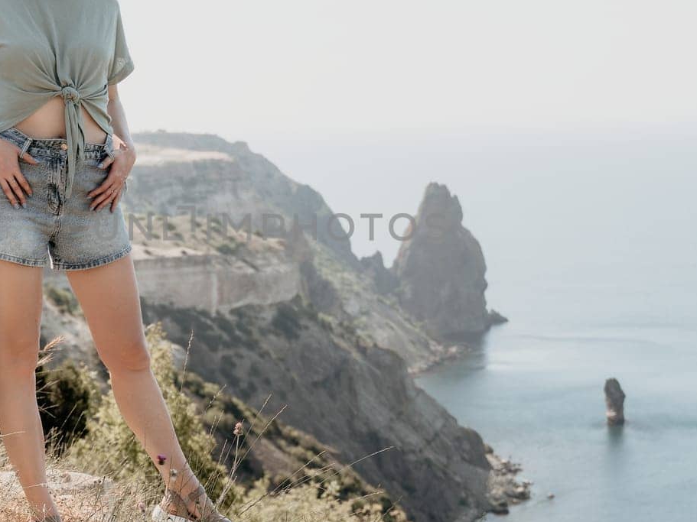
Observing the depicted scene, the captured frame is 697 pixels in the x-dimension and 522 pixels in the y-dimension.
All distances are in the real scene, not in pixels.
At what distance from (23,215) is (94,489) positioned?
1382 millimetres

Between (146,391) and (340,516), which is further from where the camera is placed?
(340,516)

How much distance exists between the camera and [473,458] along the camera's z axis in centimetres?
7456

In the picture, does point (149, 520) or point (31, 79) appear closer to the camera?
point (31, 79)

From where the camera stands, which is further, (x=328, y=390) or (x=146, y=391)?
(x=328, y=390)

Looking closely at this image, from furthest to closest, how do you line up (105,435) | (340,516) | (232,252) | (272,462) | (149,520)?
1. (232,252)
2. (272,462)
3. (340,516)
4. (105,435)
5. (149,520)

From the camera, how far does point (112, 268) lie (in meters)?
2.54

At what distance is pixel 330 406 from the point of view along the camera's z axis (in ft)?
234

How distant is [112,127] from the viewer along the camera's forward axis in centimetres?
268

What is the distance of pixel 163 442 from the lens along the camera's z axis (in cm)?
268

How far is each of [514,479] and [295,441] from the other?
2748cm

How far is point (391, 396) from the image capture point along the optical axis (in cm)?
7720

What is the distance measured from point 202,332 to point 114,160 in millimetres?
65649

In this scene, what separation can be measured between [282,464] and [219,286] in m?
27.2

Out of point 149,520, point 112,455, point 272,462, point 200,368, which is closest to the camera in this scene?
point 149,520

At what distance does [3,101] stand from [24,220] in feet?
1.08

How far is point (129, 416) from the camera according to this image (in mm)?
2708

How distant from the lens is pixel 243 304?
2930 inches

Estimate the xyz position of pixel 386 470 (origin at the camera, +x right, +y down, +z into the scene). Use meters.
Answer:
(2.54, 14.42, 64.00)

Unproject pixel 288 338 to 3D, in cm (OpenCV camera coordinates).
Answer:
(-494, 637, 7474)

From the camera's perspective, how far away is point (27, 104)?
2.39 meters

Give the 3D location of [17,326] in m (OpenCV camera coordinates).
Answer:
(-0.92, 0.18, 2.47)

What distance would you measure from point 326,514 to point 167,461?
36.7ft
